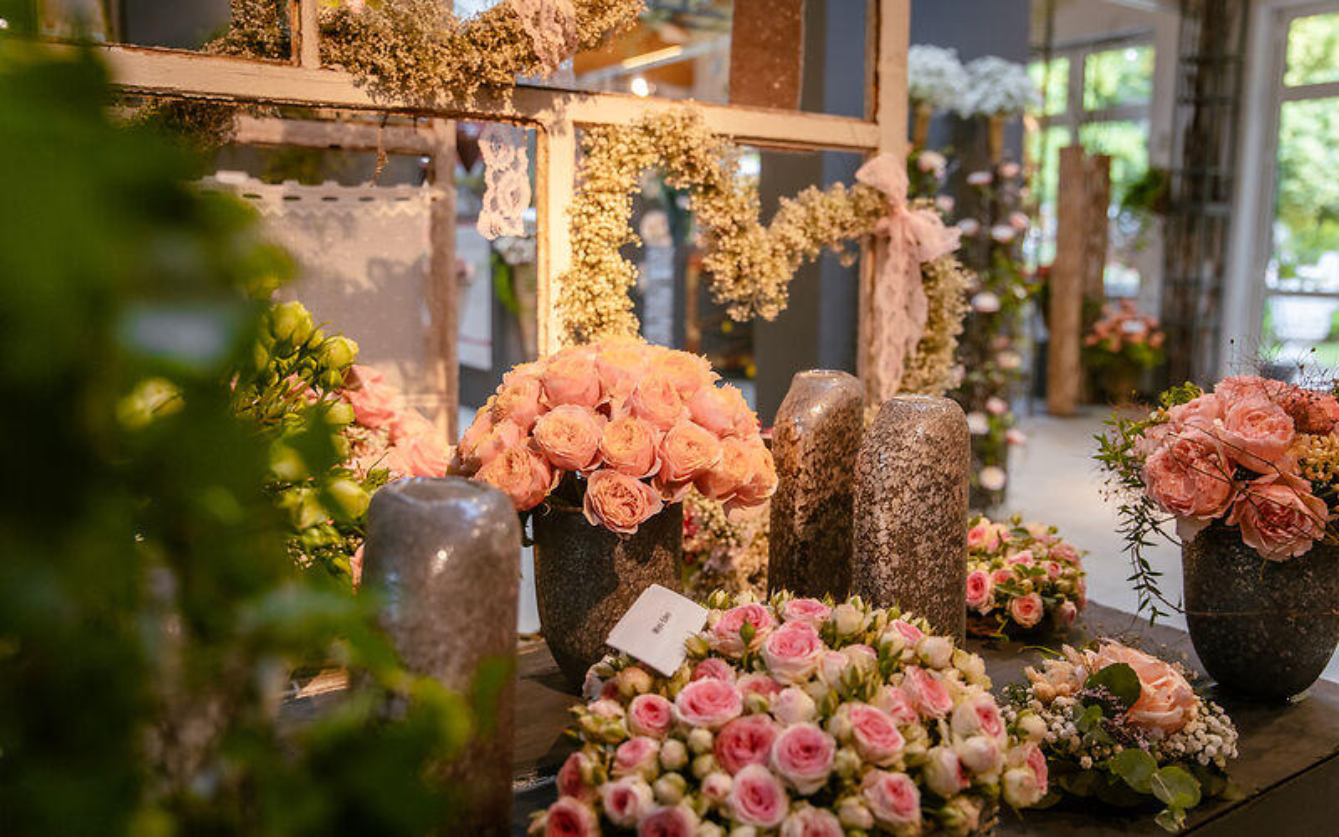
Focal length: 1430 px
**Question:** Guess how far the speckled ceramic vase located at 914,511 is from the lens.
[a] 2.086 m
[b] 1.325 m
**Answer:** [b] 1.325 m

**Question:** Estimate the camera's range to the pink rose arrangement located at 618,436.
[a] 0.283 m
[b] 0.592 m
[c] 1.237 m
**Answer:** [c] 1.237 m

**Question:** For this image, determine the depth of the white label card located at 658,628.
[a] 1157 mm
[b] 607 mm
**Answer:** [a] 1157 mm

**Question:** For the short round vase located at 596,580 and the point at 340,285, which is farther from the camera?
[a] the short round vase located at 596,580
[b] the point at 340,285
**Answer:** [b] the point at 340,285

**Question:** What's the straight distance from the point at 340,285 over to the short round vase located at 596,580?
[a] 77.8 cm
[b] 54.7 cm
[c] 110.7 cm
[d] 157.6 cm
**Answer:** [a] 77.8 cm

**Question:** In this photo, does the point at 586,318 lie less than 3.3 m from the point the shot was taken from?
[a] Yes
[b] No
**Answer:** [a] Yes

